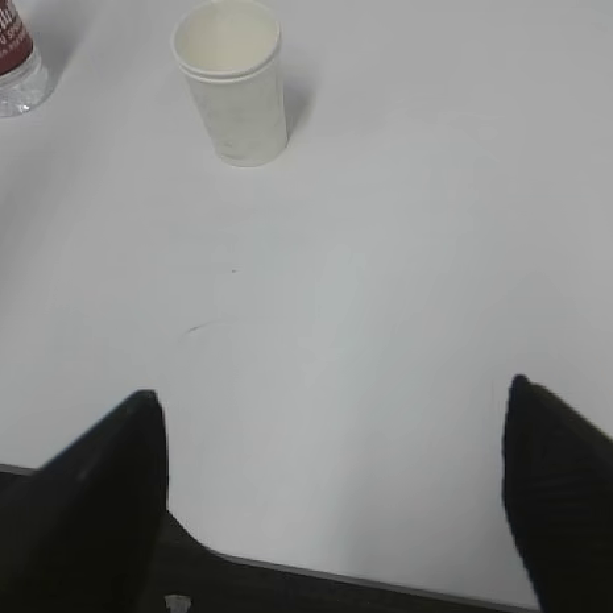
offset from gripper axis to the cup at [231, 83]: left by 6 centimetres; up by 3 centimetres
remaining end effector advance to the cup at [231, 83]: 31 centimetres
